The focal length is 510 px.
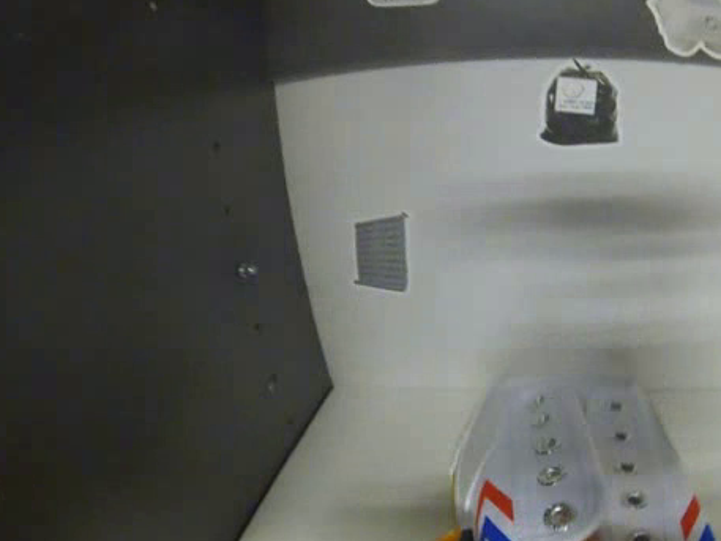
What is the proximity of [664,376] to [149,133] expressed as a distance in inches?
11.95

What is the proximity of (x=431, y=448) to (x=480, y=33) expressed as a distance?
0.233 metres

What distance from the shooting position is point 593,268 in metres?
0.242

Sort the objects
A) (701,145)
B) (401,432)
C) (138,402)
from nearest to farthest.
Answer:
1. (138,402)
2. (701,145)
3. (401,432)

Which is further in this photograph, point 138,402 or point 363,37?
point 363,37

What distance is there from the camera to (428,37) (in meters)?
0.217

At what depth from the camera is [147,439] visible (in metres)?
0.155

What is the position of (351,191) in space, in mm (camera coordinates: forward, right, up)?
(260, -6, 46)

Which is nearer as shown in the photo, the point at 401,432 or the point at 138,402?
the point at 138,402

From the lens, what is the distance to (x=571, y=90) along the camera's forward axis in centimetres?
20.9

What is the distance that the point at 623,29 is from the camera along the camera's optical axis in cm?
18.9

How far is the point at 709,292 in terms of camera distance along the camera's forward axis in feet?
0.749

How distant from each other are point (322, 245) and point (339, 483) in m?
0.140

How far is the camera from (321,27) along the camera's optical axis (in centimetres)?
22.9

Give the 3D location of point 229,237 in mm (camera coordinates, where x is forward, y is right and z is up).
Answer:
(208, -56, 16)

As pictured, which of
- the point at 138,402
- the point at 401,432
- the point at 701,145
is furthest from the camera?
the point at 401,432

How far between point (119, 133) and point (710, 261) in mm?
277

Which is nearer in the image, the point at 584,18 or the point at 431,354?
the point at 584,18

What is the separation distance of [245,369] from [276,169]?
0.109m

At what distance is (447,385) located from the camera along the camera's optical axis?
0.987ft

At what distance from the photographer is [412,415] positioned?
274mm

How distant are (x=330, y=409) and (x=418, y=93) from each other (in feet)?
0.659

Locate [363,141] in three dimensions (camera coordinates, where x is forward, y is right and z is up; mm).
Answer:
(248, -1, 73)
